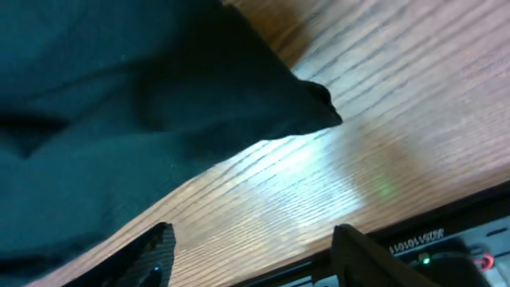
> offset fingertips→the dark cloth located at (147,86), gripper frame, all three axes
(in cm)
6.0 cm left, 3.9 cm up, 7.5 cm forward
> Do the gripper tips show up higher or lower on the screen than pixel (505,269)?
higher
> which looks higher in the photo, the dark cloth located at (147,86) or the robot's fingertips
the dark cloth located at (147,86)
